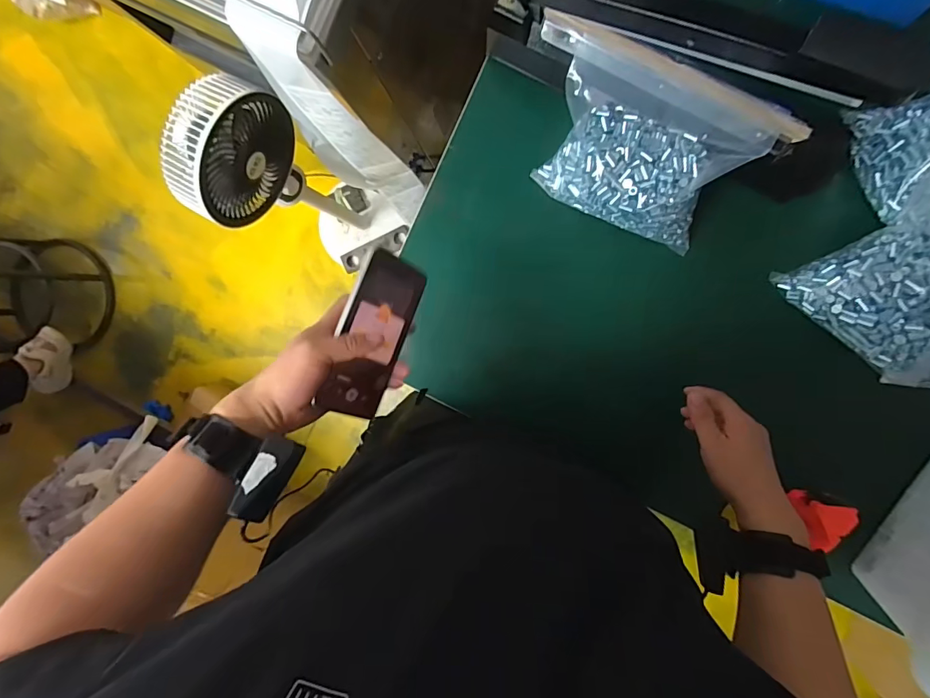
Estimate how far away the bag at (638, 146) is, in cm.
57.5
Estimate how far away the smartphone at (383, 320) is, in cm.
44.9
